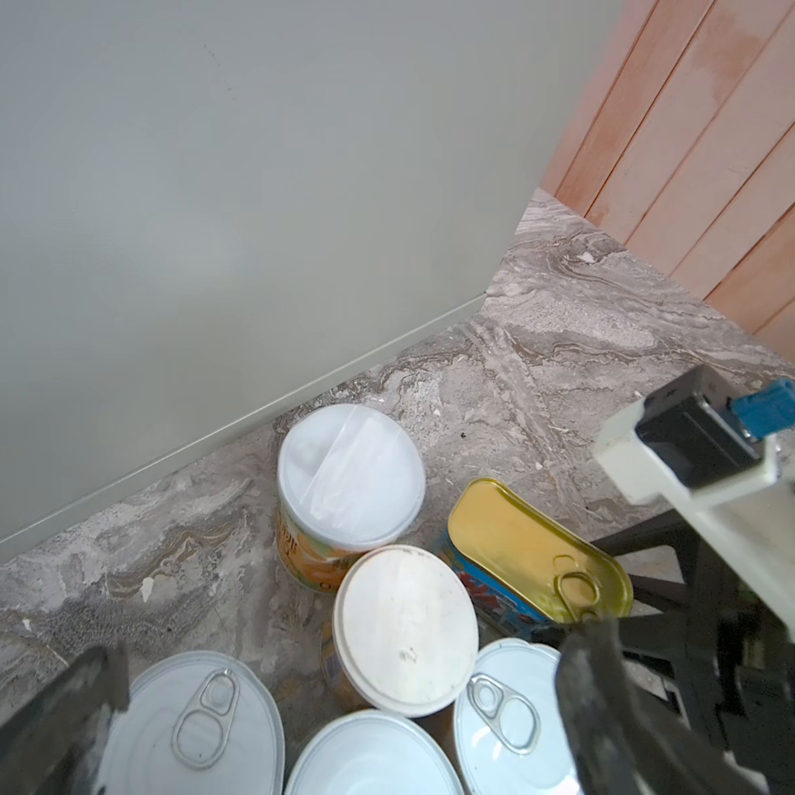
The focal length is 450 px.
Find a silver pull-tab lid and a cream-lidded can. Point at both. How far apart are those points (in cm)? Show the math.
Silver pull-tab lid: pixel (199, 735), depth ≈ 18.0 cm
Cream-lidded can: pixel (349, 462), depth ≈ 22.6 cm
Gap in the image plane ≈ 11.5 cm
Depth gap = 22.6 - 18.0 = 4.6 cm
Distance = sqrt(gap in the image plane^2 + depth gap^2) = sqrt(11.5^2 + 4.6^2) = 12.4 cm
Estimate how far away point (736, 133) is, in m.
0.494
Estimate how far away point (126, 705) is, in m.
0.097
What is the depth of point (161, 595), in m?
0.262
